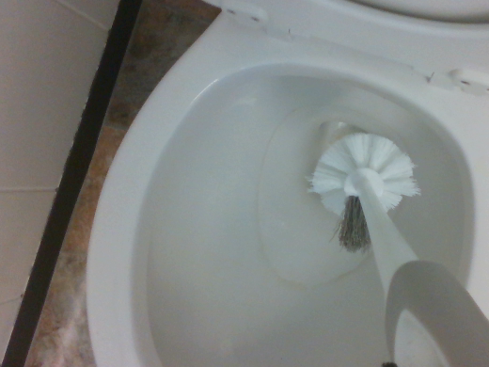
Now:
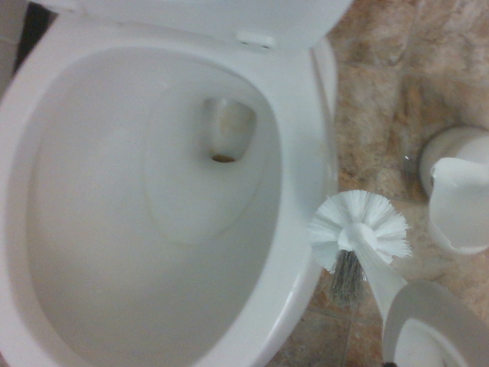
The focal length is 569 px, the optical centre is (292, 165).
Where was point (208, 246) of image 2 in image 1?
[323, 293]
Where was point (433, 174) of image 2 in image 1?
out of view
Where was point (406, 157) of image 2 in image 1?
out of view
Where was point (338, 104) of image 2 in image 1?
hidden
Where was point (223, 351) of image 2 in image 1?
out of view
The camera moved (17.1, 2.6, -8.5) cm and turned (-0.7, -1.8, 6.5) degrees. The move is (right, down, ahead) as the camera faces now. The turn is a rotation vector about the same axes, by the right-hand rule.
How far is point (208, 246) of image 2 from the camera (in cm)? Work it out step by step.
Match in image 1: (323, 293)
Lens distortion: small
Corrected for the turn = (323, 293) rotated by (0.7, 1.8, -6.5) degrees = (355, 281)
Disparity in x = 355 - 208 = 147 px
Pixels from centre = 355 - 292 = 63 px
Depth = (focal length × move right - pixels from centre × move ahead) / disparity = (569 × 17.1 - 63 × (-8.5)) / 147 = (9729.9 - (-535.5)) / 147 = 10265.4 / 147 = 69.8 cm
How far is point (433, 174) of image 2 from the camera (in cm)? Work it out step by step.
Match in image 1: out of view, so can't triangulate
Estimated depth ≈ 78.9 cm
